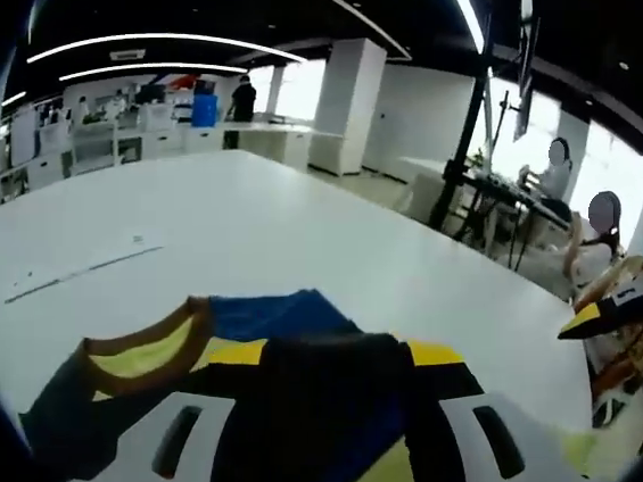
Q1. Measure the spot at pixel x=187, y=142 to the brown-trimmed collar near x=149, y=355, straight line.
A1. roughly 2.188 m

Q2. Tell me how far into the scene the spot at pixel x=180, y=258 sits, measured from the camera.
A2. roughly 0.249 m

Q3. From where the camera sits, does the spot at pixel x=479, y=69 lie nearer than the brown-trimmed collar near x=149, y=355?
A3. no

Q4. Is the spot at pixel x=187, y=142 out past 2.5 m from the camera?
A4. no

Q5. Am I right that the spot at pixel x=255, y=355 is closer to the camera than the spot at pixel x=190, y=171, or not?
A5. yes

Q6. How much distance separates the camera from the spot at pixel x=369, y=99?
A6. roughly 3.730 m

